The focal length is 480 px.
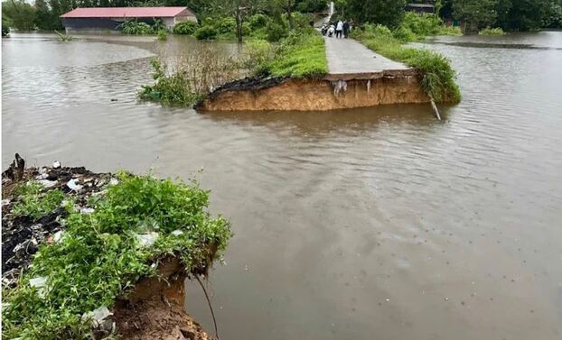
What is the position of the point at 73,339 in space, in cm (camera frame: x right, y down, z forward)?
(-127, 104, 295)

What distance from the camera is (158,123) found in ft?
39.1

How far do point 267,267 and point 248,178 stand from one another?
291cm

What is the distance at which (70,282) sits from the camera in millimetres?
3170

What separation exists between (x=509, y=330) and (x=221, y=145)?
6.79 meters

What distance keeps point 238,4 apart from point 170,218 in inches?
1608

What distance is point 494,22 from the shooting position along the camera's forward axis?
55625mm

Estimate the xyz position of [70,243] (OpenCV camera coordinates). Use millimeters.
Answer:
(-1473, 513, 3371)

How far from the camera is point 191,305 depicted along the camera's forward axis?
4637 millimetres

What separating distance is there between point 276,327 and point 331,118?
841 centimetres

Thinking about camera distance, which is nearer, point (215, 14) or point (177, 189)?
point (177, 189)

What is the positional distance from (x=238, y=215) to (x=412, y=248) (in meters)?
2.32

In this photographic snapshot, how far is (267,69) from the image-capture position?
51.4ft

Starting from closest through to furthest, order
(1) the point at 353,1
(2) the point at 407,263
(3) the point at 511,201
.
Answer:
(2) the point at 407,263 < (3) the point at 511,201 < (1) the point at 353,1

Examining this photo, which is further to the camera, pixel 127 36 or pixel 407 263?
pixel 127 36

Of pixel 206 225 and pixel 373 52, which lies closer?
pixel 206 225

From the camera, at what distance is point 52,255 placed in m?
3.42

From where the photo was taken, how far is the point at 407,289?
4848 mm

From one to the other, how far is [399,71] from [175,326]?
11.6 metres

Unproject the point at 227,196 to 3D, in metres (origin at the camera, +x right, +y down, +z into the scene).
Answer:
(-0.81, 0.39, 7.23)

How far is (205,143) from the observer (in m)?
10.1

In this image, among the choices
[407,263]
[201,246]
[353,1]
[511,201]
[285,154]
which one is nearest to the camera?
[201,246]

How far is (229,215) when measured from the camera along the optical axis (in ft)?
21.6
